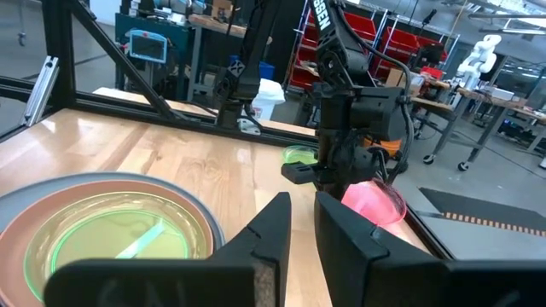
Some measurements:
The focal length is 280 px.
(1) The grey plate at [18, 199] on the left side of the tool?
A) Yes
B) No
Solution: A
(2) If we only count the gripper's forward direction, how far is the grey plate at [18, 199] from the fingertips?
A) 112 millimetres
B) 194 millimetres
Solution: B
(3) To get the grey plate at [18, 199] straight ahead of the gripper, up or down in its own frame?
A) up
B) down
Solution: B
